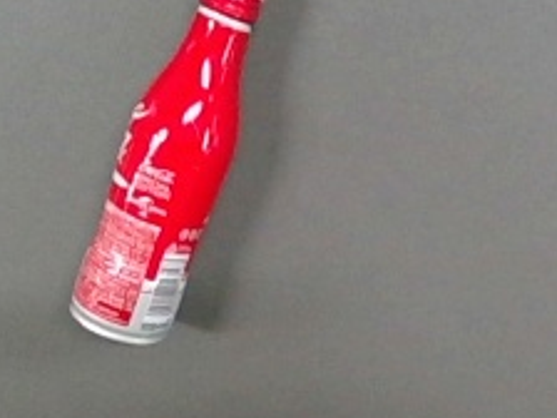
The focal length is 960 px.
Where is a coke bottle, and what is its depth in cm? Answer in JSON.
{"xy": [180, 140], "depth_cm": 45.5}
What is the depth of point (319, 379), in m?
0.53
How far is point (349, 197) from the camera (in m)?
0.51
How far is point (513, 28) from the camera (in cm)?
48.3
